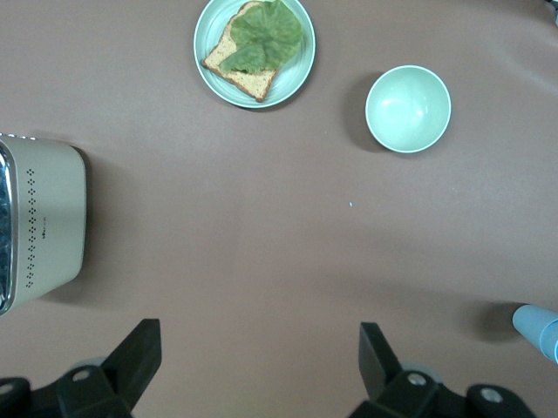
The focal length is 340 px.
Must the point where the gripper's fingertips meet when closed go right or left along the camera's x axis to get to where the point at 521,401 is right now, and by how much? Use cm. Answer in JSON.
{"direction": "right", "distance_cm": 7.8}

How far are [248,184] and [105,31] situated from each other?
355mm

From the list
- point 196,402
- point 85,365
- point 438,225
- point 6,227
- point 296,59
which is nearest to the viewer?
point 85,365

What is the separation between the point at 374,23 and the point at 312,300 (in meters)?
0.492

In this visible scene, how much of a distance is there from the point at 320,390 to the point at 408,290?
0.254 meters

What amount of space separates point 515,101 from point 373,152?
258 mm

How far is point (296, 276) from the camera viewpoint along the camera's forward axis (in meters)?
0.616

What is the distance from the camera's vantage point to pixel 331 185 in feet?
1.957

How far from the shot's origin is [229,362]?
0.637 metres

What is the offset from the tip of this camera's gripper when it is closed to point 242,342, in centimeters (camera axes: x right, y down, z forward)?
(-6.3, 18.2, 46.8)

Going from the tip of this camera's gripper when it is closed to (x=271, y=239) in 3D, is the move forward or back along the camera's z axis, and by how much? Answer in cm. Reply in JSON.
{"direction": "forward", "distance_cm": 44.4}

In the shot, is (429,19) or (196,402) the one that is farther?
(196,402)

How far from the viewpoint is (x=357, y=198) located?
599 mm

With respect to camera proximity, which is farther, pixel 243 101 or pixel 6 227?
pixel 243 101

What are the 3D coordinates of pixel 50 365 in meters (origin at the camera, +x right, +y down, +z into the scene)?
(-0.442, 0.292, 0.640)

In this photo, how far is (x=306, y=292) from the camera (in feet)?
2.033

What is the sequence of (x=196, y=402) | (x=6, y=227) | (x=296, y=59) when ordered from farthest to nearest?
(x=196, y=402), (x=296, y=59), (x=6, y=227)

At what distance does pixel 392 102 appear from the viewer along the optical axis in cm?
57.0

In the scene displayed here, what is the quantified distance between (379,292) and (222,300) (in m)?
0.289

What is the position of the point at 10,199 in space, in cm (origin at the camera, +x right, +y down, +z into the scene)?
(-34.7, -1.7, 42.8)

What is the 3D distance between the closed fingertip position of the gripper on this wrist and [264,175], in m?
0.450

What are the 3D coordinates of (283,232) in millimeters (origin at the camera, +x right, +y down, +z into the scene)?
(4, 35, 607)

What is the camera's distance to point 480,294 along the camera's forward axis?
617 mm

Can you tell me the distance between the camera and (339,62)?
571mm

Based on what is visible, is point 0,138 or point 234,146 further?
point 234,146

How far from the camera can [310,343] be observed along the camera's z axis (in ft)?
2.069

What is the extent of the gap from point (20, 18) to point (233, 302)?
1.995 feet
